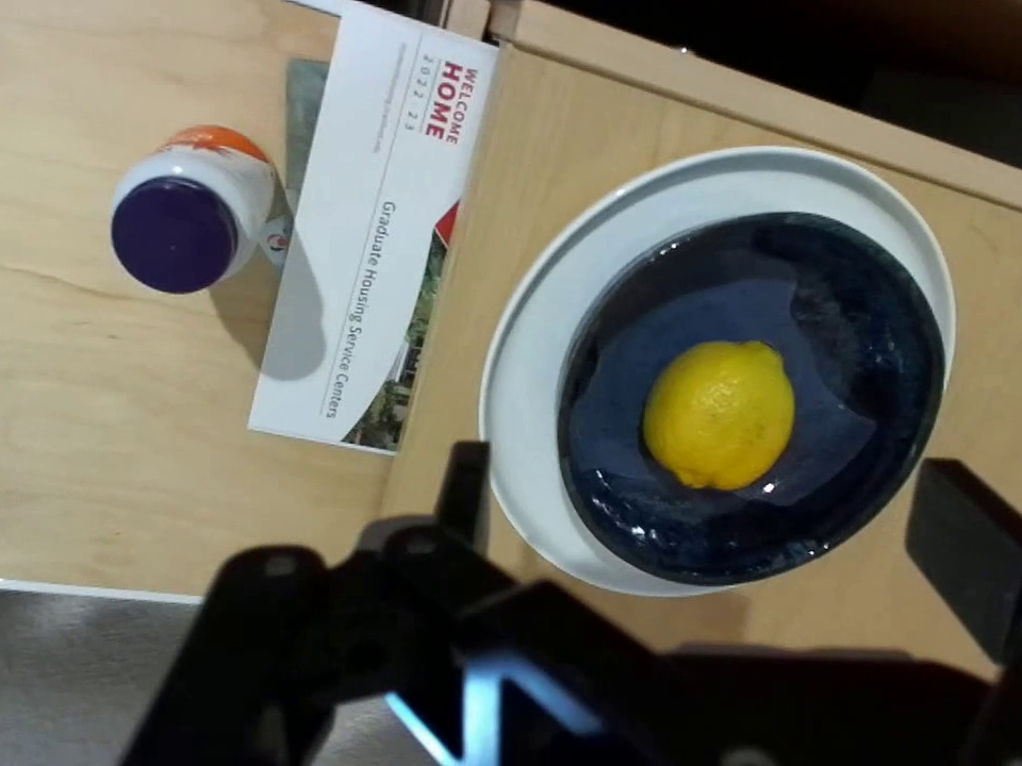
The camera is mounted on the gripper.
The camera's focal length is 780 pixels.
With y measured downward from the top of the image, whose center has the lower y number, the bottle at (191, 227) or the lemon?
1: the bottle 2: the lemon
1: the bottle
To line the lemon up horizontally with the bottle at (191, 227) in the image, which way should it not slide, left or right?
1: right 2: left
1: right
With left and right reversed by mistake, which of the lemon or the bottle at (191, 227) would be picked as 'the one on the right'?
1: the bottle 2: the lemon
1: the bottle
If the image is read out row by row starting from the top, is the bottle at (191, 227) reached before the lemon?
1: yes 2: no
1: yes
